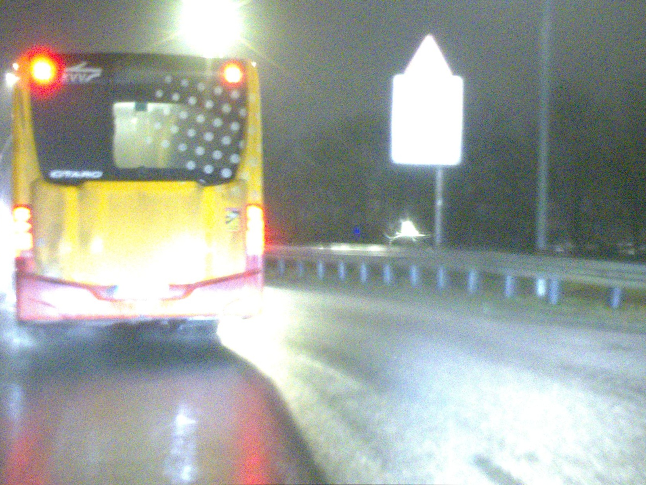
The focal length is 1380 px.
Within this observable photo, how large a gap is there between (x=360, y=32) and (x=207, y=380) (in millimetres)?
12891

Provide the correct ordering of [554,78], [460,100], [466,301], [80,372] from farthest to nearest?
[460,100] → [554,78] → [466,301] → [80,372]

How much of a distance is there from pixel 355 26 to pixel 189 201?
12724mm

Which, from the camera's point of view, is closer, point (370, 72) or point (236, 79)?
point (236, 79)

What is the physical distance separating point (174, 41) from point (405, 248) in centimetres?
1304

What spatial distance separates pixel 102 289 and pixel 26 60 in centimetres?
228

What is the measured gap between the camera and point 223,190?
13488 mm

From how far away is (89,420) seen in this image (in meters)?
13.2

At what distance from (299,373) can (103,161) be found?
276 centimetres

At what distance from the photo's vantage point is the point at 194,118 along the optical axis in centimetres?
1342

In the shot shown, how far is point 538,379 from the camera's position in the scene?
1245 centimetres

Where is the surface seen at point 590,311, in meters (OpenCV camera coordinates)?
(3.44, 0.87, 17.80)

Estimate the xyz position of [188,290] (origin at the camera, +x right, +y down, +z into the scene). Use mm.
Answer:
(-1305, 461, 13468)

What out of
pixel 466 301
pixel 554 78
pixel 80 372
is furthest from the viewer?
pixel 554 78

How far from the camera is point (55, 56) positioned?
13.2 m

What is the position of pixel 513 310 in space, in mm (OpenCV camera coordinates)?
(2612, 928, 18977)

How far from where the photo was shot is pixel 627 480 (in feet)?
25.5

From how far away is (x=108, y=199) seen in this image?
43.5ft

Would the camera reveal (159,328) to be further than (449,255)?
No

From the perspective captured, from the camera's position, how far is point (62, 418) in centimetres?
1321

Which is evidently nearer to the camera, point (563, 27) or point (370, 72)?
point (563, 27)

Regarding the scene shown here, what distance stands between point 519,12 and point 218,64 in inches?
508

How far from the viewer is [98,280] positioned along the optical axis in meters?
13.3
